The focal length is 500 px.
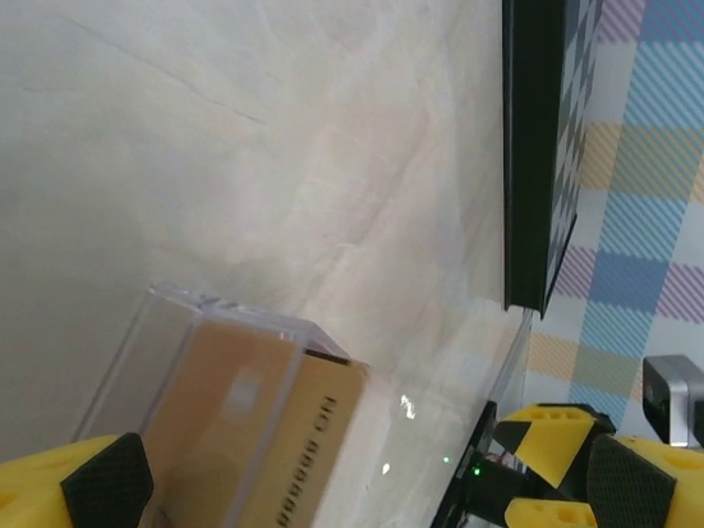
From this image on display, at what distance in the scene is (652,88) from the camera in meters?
0.543

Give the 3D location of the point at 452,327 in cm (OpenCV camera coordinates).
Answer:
(8.2, 5.2, 40.4)

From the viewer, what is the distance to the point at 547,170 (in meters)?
0.424

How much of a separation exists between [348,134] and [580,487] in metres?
0.288

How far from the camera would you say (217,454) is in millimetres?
109

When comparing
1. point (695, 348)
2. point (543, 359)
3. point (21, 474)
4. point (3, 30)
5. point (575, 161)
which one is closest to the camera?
point (21, 474)

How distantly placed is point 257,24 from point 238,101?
0.024 metres

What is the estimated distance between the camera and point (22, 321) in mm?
109

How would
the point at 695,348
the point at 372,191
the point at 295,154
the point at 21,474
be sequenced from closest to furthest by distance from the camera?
the point at 21,474 < the point at 295,154 < the point at 372,191 < the point at 695,348

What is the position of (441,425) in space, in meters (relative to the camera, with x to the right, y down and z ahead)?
(0.080, 0.143, 0.441)

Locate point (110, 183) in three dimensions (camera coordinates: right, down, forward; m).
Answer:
(-0.058, -0.019, 0.121)

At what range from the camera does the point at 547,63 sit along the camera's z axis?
0.362m

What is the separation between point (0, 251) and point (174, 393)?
5.0 cm

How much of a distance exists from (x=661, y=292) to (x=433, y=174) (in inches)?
20.68

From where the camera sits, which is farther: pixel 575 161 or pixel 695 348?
pixel 695 348

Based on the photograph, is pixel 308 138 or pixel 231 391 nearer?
pixel 231 391

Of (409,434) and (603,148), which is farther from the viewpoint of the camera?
(603,148)

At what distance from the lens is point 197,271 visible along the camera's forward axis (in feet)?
0.495

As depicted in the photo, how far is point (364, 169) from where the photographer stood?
22.5cm

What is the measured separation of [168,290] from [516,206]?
0.385m

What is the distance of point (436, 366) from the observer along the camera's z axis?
387 mm

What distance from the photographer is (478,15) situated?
31.0 centimetres

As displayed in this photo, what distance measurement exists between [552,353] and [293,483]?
79.5 cm
